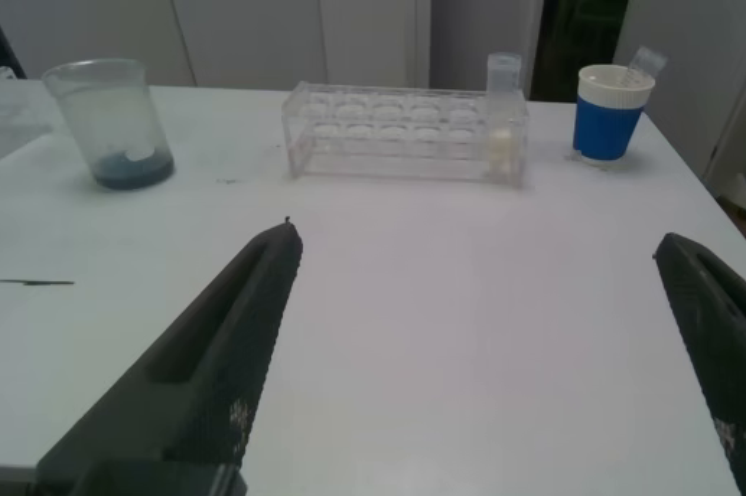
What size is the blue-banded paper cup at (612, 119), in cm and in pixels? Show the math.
True size ≈ 10.2 cm
Edge pixels: (609, 160), (617, 65)
Size in pixels = √((617 − 609)² + (160 − 65)²) = 95 px
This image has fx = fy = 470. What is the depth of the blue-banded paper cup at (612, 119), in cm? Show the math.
Depth = focal length × true size / size in pixels = 470 × 10.2 / 95 = 50.5 cm
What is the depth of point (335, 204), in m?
0.446
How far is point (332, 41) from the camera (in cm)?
126.9
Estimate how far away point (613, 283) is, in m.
0.369
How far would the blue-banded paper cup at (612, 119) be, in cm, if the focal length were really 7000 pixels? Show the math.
Depth = focal length × true size / size in pixels = 7000 × 10.2 / 95 = 751.6 cm
